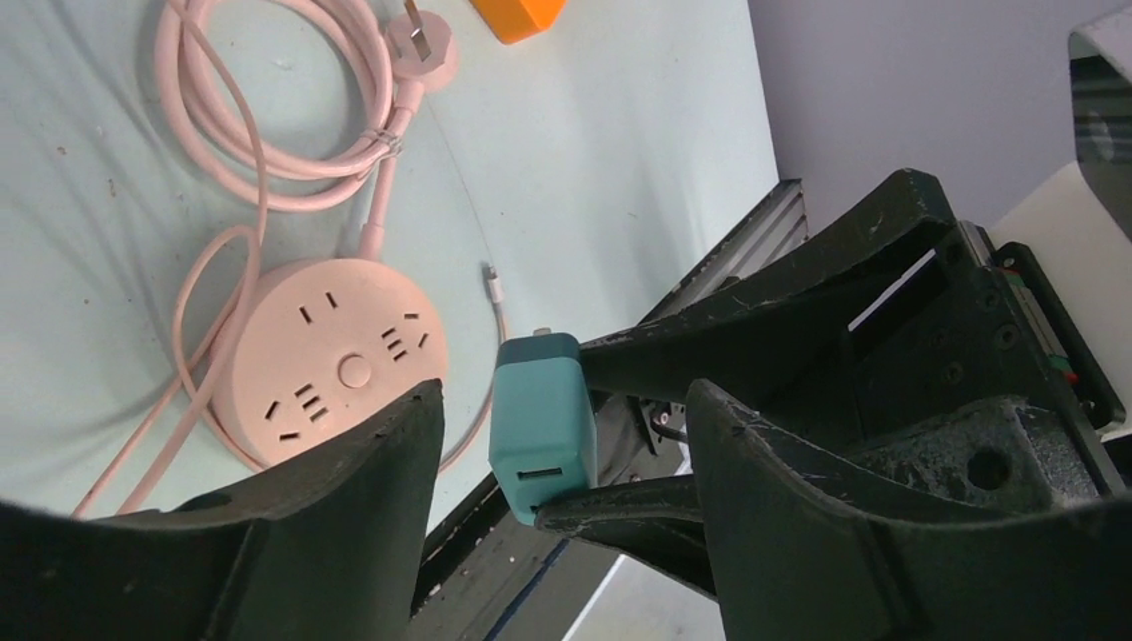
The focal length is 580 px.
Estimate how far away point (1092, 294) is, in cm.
12.3
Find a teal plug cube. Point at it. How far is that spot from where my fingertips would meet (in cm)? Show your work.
Where the fingertips would meet: at (563, 395), depth ~ 14.9 cm
Teal plug cube: at (543, 430), depth ~ 15.5 cm
Forward = object depth - fingertip depth = 15.5 - 14.9 = 0.6 cm
Right of the fingertips ~ -0.5 cm
Down from the fingertips ~ 1.0 cm
Total distance = sqrt(forward**2 + right**2 + down**2) = sqrt(0.6**2 + (-0.5)**2 + 1.0**2) = 1.3 cm
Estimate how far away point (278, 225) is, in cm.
25.4
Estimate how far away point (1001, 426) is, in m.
0.105
